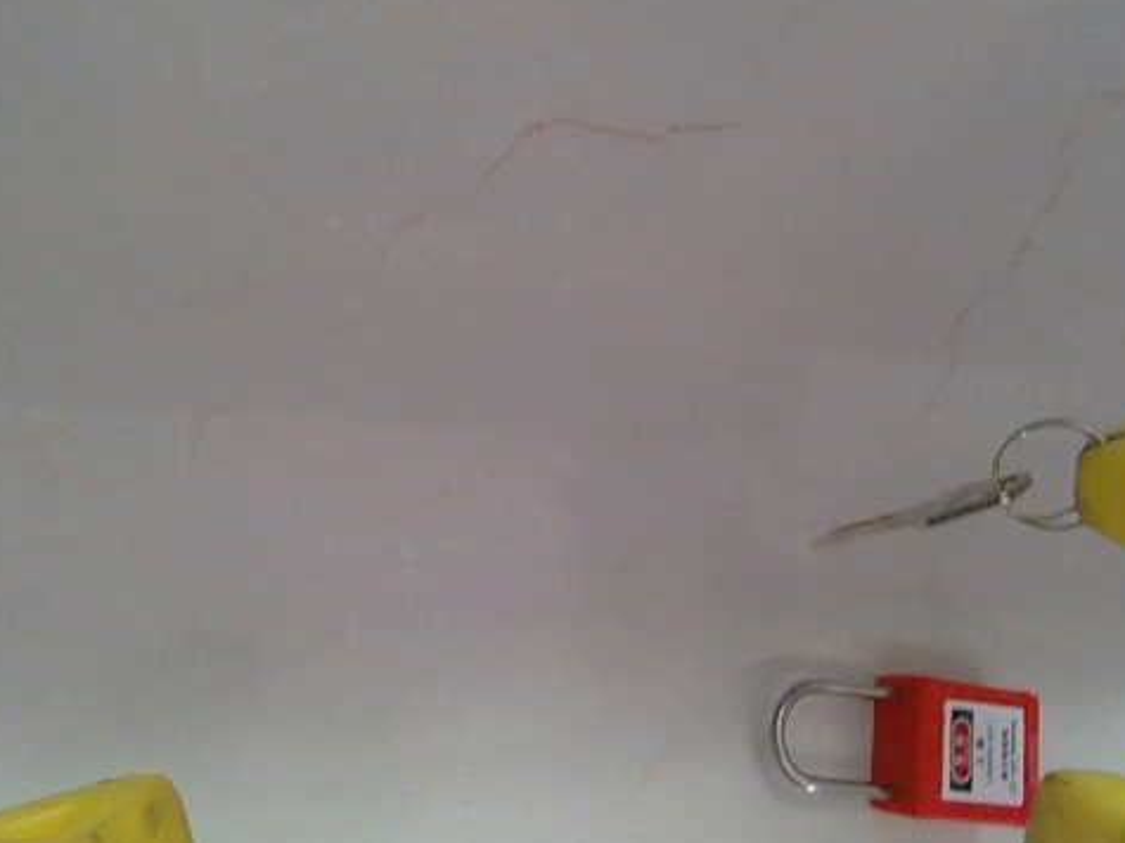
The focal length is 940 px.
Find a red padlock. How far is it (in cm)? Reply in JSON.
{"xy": [955, 744], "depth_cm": 25.9}
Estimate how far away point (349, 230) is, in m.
0.239
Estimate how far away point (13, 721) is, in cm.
19.1
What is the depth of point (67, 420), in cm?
20.6
